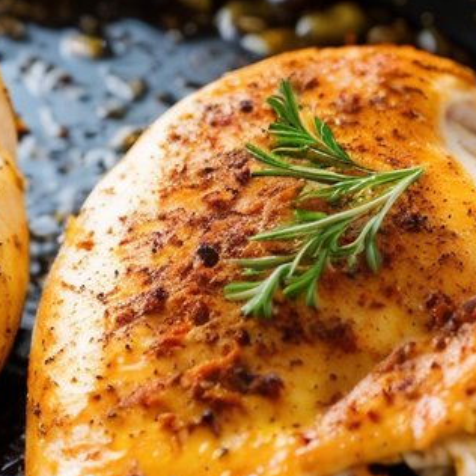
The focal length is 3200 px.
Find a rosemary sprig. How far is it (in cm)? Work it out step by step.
Location: (315, 225)
Edge pixels: (267, 317), (329, 125)
Apparent size = √((329 - 267)² + (317 - 125)²) = 202 px
Actual size ≈ 4.1 cm
Distance from the camera = focal length · actual size / apparent size = 3200 · 4.1 / 202 = 65.0 cm
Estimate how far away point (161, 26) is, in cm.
79.8
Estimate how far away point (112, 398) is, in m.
0.634
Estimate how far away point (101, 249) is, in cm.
67.7
